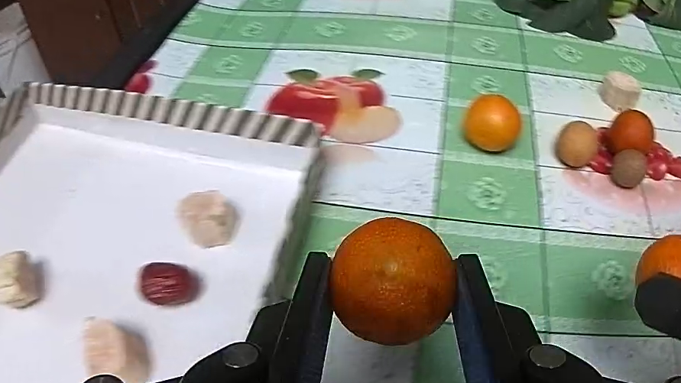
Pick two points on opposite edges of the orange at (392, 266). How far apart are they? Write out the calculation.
Real size ≈ 3.2 cm
Edges: (392, 218), (392, 344)
Apparent size = 344 − 218 = 126 px
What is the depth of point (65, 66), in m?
1.39
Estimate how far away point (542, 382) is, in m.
0.07
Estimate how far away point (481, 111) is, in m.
0.27
